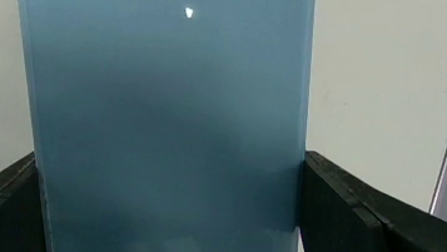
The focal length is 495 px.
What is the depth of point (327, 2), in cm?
36.6
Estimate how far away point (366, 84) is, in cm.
38.9
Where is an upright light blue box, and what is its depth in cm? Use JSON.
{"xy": [173, 156], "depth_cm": 12.2}
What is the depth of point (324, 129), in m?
0.373
